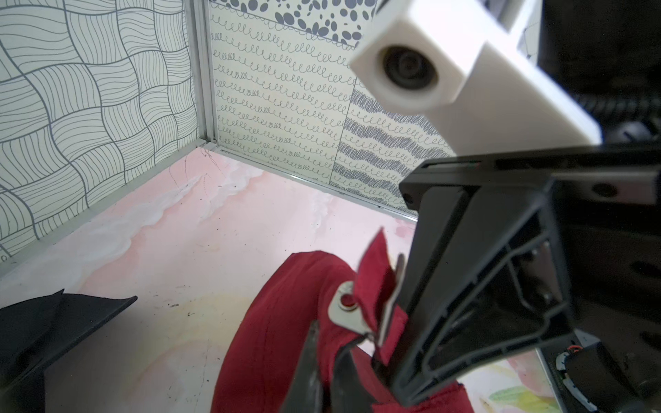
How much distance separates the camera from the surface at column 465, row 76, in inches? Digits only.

2.7

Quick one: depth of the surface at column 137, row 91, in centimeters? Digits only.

40.7

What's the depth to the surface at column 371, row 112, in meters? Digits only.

0.496

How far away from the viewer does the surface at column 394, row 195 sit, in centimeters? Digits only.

59.7

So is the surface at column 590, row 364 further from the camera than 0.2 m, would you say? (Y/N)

Y

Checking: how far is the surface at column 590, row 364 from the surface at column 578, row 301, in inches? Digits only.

13.7

